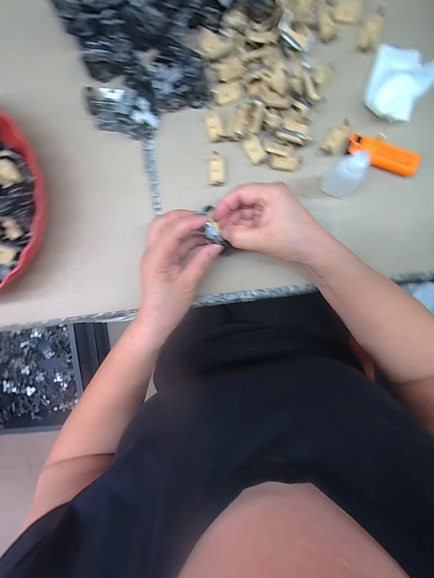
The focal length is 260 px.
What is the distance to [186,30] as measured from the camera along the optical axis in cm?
28.3

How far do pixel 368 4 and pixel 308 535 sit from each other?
482mm

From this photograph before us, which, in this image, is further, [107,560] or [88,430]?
[88,430]

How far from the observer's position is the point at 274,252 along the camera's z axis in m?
0.248

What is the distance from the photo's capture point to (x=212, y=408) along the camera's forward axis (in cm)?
22.3

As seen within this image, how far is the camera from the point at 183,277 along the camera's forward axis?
10.18 inches

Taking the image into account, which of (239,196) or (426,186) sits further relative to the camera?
(426,186)

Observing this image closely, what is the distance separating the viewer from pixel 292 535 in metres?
0.139

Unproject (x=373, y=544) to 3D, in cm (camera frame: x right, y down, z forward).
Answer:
(7.9, 12.9, 12.9)

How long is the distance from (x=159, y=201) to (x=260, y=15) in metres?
0.225

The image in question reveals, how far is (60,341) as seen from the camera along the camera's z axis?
3.045 feet

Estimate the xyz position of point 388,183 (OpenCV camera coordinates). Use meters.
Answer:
(0.200, -0.123, 0.299)

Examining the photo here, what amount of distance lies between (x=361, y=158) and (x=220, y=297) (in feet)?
0.662

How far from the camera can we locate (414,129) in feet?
0.948

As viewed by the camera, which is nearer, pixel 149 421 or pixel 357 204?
pixel 149 421

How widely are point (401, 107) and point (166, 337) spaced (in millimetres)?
358

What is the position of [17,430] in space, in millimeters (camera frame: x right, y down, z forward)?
(-776, 550, 994)

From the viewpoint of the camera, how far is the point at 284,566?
12.9 centimetres

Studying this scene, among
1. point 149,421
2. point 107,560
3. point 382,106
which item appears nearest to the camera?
point 107,560

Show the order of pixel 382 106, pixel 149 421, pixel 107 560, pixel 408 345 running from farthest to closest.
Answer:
pixel 382 106 > pixel 408 345 > pixel 149 421 > pixel 107 560

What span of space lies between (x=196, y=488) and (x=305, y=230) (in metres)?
0.219

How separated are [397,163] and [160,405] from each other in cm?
36.2

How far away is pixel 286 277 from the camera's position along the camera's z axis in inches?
12.09
